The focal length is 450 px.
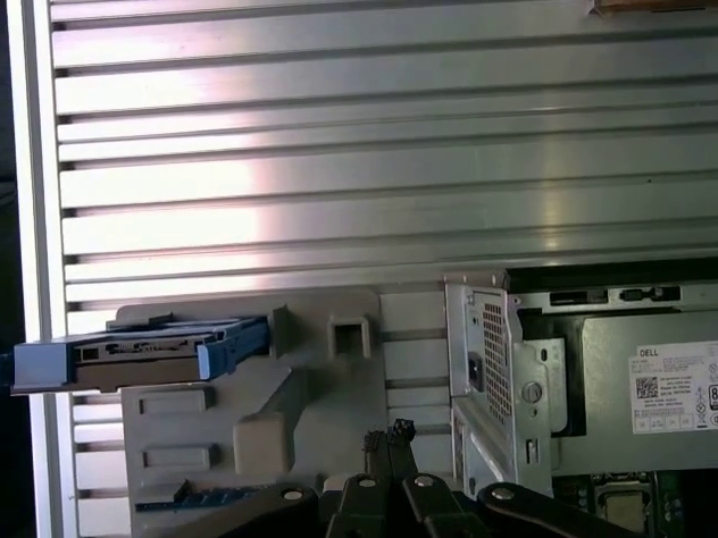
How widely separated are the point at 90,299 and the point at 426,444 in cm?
30.8

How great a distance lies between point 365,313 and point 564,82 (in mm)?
254

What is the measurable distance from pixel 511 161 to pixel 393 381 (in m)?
0.208

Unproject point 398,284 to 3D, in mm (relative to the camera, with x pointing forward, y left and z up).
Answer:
(373, -32, -13)

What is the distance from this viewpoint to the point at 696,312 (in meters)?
0.212

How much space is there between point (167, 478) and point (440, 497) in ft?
1.095

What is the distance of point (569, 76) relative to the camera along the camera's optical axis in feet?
1.224

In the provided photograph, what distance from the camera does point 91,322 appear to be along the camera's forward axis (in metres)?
0.377

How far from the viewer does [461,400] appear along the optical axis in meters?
0.347

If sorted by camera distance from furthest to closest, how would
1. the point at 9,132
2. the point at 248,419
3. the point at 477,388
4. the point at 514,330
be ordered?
the point at 9,132
the point at 477,388
the point at 248,419
the point at 514,330

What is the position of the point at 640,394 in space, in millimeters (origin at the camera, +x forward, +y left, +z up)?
(212, -135, -60)

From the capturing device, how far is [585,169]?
0.372m

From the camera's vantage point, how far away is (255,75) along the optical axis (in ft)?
1.236

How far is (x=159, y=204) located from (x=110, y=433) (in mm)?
197

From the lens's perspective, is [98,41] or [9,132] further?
[9,132]

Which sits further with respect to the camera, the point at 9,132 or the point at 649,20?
the point at 9,132

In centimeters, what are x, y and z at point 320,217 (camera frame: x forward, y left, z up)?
(37.5, 3.2, 4.3)

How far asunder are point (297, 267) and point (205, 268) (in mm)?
77

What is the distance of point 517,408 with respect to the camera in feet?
0.657

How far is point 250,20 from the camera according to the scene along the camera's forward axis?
377mm

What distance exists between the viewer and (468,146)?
1.226 feet

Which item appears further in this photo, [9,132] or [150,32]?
[9,132]

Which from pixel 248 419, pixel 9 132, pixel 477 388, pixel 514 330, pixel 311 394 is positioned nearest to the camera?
pixel 514 330
